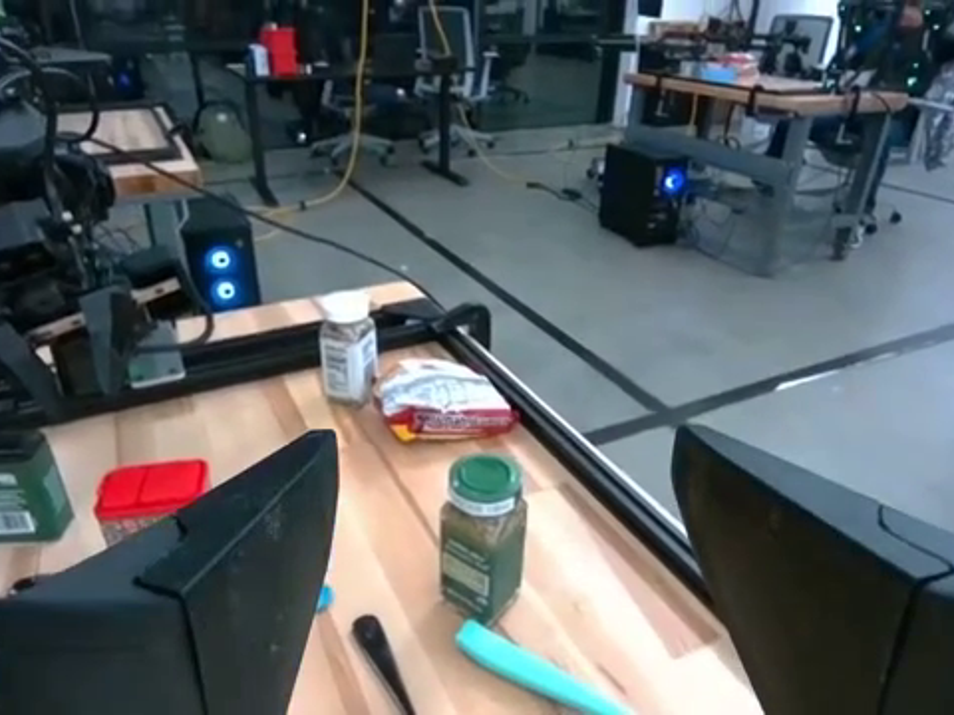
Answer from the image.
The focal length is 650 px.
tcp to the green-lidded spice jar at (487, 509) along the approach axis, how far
~22.5 centimeters

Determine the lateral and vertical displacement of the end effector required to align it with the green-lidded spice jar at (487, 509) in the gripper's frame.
right: 0.5 centimeters, down: 16.1 centimeters

